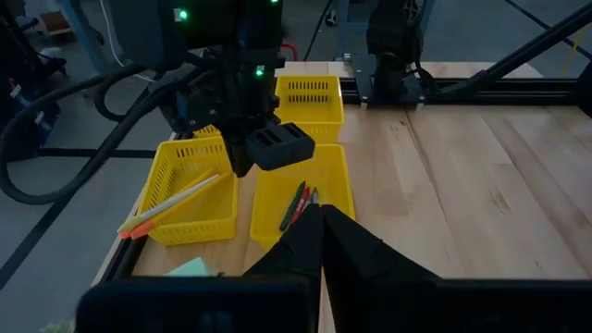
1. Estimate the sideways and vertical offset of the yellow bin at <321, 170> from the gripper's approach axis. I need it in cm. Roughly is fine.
right 2 and down 10
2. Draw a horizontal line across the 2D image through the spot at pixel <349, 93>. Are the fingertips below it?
yes
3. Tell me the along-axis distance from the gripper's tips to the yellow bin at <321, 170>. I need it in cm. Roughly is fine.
31
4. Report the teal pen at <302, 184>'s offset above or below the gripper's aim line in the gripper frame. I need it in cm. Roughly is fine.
down 11
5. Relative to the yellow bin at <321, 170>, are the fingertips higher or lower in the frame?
lower
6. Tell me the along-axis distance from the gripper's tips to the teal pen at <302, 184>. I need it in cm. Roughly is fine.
30
